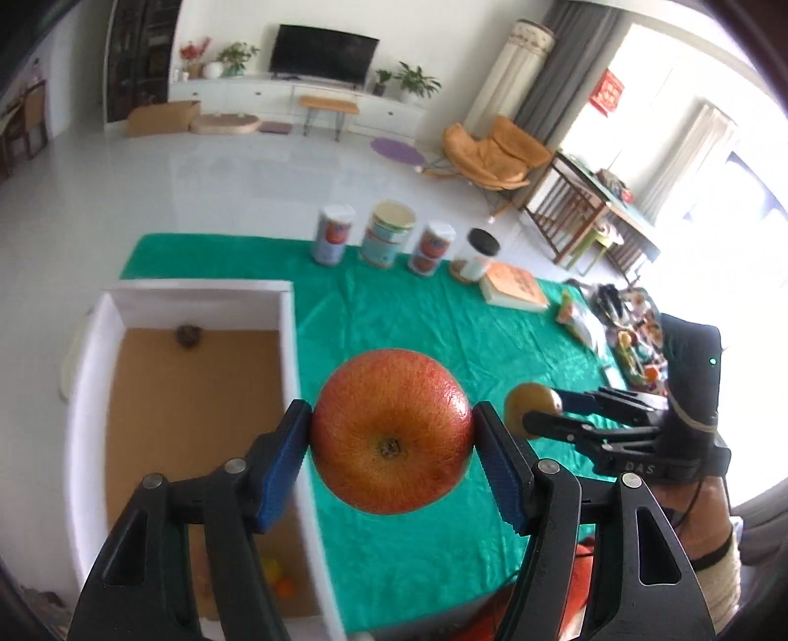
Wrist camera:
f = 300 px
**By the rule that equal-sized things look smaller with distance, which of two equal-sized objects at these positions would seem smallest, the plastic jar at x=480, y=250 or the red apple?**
the plastic jar

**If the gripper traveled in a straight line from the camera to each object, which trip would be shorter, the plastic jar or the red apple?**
the red apple

